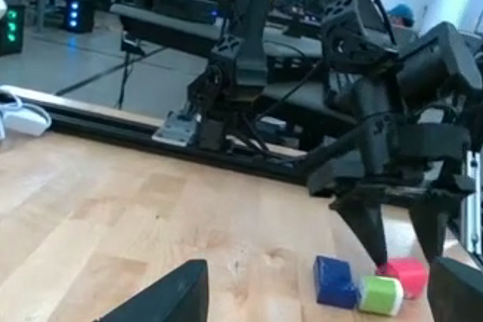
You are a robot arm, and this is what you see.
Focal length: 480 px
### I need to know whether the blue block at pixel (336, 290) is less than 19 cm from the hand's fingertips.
no

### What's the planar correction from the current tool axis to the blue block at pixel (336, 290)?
right 4.5 cm, down 17.4 cm

